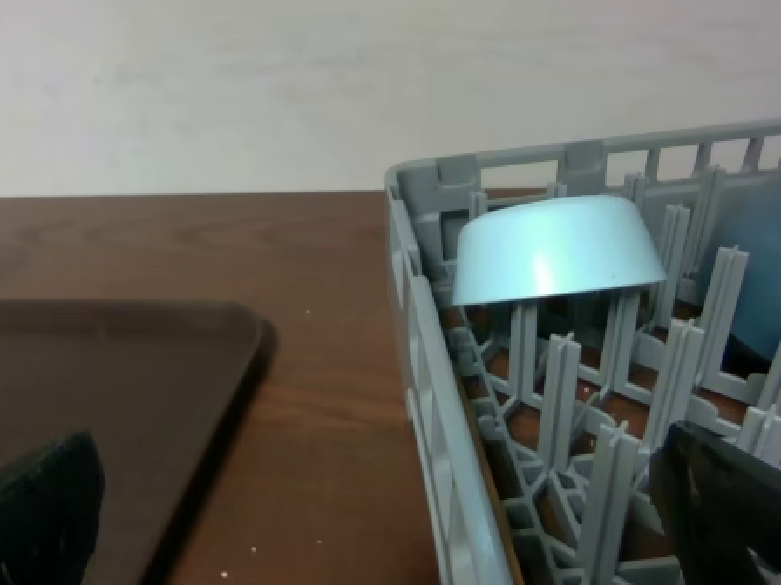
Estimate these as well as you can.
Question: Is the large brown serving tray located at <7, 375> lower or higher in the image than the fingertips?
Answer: higher

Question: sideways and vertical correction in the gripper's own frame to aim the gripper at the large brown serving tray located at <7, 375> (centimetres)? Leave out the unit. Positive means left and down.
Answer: [26.4, 16.9]

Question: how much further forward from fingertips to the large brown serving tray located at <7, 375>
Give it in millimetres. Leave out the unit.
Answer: 266

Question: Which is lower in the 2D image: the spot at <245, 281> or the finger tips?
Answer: the finger tips

